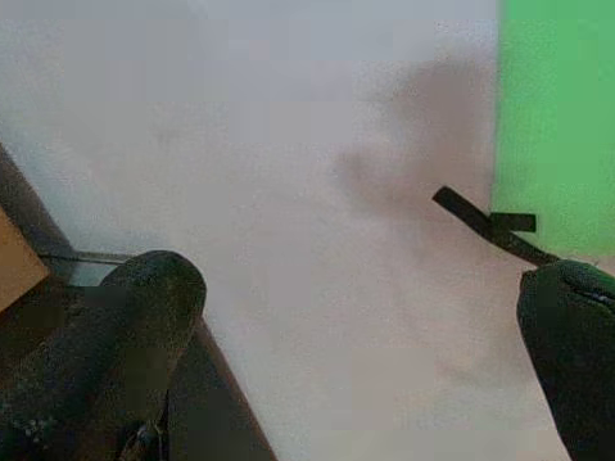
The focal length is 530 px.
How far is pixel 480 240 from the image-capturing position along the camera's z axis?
0.380 meters

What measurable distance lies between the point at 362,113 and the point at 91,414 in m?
0.306

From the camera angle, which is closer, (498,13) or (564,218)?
(498,13)

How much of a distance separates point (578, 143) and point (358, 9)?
151mm

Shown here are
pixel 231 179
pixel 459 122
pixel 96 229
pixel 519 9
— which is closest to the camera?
pixel 519 9

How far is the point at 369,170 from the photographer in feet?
1.227

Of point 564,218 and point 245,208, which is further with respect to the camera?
point 245,208

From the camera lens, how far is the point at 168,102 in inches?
15.46

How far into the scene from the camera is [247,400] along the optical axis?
0.722m

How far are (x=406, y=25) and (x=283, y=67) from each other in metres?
0.084

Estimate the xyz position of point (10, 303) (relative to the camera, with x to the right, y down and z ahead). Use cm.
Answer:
(-27.4, 6.8, 48.5)

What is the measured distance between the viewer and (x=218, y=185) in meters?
0.435

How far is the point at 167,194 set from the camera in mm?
464

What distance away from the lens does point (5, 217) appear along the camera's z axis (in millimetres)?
473

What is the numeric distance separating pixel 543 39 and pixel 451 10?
0.168ft

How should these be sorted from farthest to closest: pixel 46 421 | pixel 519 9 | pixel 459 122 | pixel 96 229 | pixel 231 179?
pixel 96 229 → pixel 231 179 → pixel 459 122 → pixel 519 9 → pixel 46 421

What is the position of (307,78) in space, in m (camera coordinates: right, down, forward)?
(0.000, -0.098, 0.342)

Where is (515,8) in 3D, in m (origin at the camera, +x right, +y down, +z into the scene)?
(0.109, -0.116, 0.274)

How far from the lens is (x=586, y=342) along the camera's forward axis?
7.8cm

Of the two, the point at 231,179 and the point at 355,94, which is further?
the point at 231,179

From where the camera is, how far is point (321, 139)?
1.217 feet

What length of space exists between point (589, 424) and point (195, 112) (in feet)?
1.172
